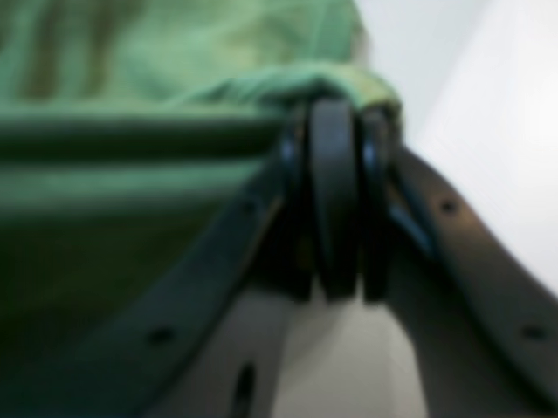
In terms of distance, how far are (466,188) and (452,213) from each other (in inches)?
8.73

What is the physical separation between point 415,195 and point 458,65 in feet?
0.824

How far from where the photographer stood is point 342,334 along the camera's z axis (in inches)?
10.09

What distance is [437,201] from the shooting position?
0.081 m

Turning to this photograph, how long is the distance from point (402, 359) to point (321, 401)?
48 mm

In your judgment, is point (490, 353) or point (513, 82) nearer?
point (490, 353)

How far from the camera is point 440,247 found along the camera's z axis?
7.1cm

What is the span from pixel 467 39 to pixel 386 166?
0.848 feet

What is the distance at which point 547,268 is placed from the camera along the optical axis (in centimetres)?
28.2

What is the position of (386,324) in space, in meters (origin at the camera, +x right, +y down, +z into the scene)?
(0.059, 0.062, 0.260)

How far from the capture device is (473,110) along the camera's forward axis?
0.959 ft

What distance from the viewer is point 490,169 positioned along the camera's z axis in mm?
287

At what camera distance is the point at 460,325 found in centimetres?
6.5

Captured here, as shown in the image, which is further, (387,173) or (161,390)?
(387,173)

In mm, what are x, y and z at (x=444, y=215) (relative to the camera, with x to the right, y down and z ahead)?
(28, 1, 78)

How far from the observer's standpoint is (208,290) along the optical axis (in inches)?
2.68

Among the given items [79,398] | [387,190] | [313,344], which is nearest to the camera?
[79,398]
